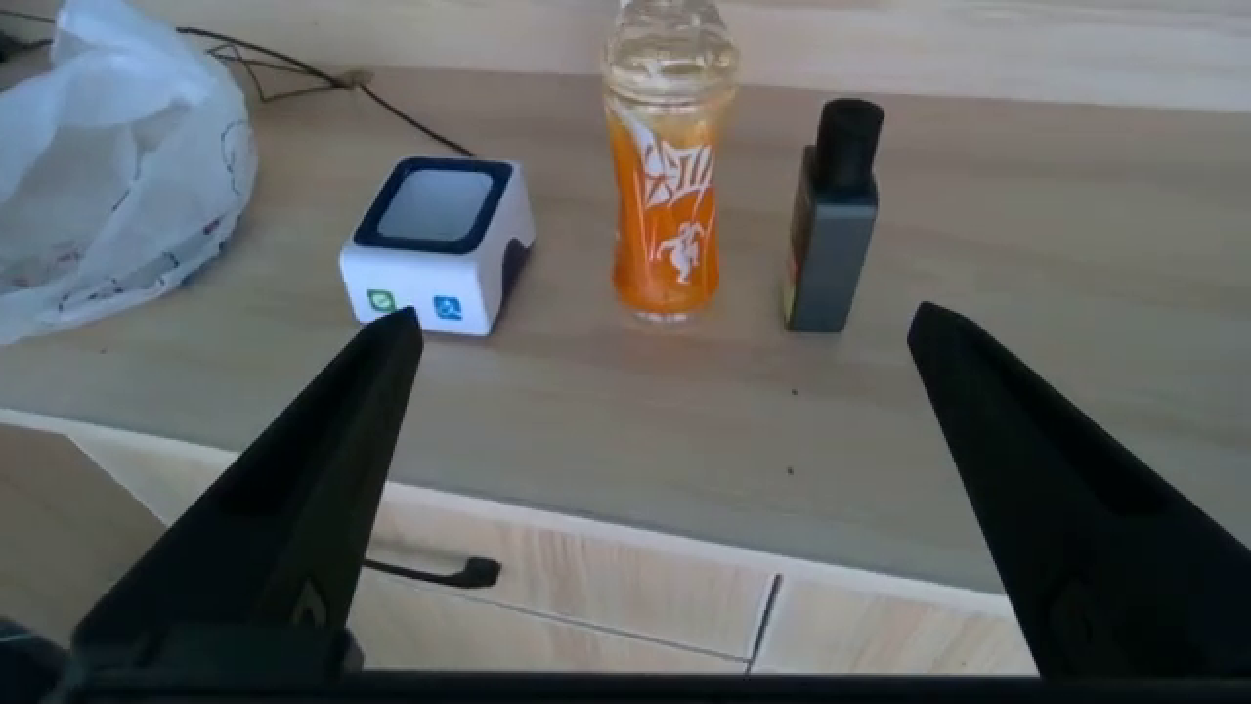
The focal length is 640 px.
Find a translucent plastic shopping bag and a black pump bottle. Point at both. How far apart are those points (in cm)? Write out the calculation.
Translucent plastic shopping bag: at (108, 167), depth ≈ 56.7 cm
Black pump bottle: at (833, 221), depth ≈ 33.8 cm
Difference in the image plane ≈ 58.4 cm
Depth difference = 56.7 - 33.8 = 22.9 cm
Distance = sqrt(difference in the image plane^2 + depth difference^2) = sqrt(58.4^2 + 22.9^2) = 62.7 cm
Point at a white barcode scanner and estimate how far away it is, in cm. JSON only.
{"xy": [438, 243], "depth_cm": 38.9}
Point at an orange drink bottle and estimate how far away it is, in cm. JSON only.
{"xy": [671, 175], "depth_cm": 32.8}
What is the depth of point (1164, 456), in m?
0.343
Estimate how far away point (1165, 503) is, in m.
0.077
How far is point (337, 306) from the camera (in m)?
0.447
